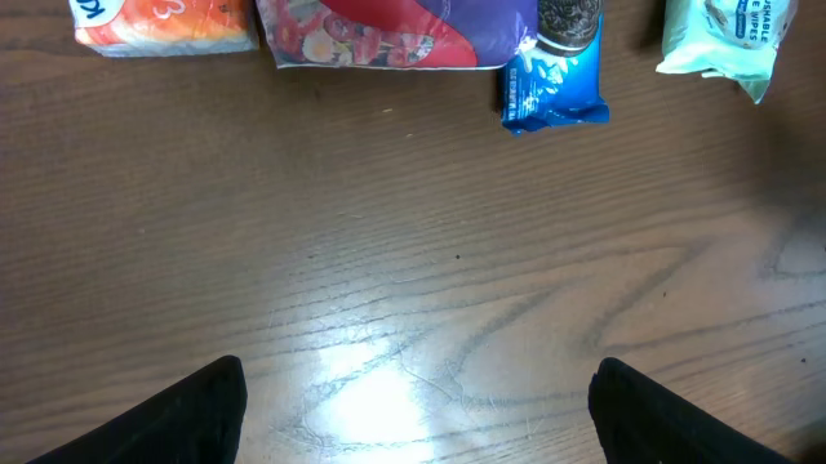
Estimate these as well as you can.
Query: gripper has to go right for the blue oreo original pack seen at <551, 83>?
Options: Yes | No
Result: Yes
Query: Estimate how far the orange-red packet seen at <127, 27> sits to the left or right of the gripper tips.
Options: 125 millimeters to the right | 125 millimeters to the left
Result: 125 millimeters to the left
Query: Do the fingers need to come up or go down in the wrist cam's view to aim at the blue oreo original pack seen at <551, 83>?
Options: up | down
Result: up
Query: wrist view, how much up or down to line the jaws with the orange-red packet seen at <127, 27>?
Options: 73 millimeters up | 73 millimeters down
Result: 73 millimeters up
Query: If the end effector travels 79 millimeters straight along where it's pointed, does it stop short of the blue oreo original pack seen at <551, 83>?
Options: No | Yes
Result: Yes
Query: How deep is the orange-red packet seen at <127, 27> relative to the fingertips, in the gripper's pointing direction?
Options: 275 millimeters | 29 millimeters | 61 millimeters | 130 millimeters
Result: 130 millimeters
